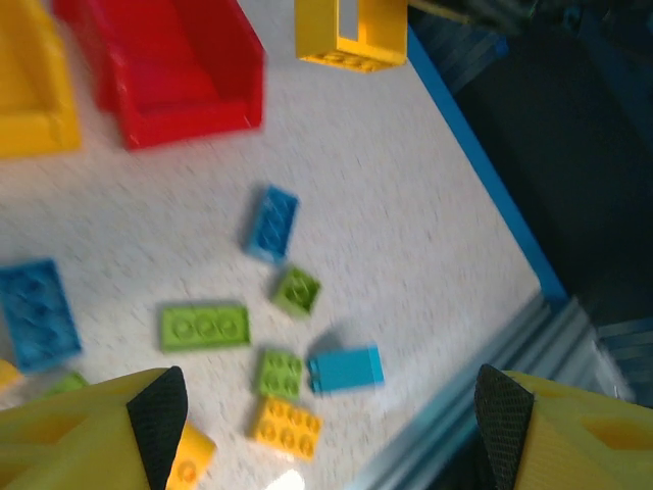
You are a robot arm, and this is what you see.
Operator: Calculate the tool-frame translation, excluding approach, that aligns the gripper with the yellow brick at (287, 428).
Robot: 3.2 cm to the left / 17.5 cm down.
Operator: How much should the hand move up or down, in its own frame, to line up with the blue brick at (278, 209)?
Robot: 5.9 cm down.
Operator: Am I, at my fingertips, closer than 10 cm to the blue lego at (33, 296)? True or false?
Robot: False.
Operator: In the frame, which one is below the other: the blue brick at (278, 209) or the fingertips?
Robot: The fingertips.
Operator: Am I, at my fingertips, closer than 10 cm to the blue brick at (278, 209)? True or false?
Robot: False.
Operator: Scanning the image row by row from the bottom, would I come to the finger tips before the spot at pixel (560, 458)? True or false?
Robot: False.
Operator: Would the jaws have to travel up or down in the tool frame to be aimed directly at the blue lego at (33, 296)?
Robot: Down.
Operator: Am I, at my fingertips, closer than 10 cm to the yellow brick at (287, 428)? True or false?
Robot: False.
